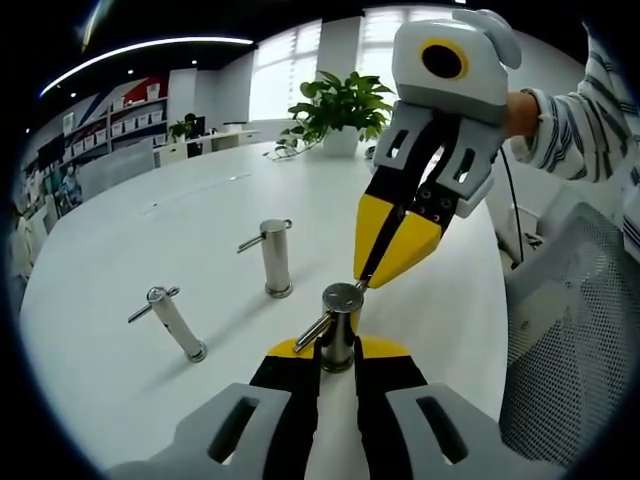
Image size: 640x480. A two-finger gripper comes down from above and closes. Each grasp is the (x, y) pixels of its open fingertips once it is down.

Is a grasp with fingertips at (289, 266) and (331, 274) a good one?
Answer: No

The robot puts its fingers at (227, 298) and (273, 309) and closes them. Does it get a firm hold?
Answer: No

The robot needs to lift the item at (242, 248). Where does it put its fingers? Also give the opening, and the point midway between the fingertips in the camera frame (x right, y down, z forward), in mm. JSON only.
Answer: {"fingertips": [[247, 251], [300, 273]], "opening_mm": 54, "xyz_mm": [-49, 13, 160]}

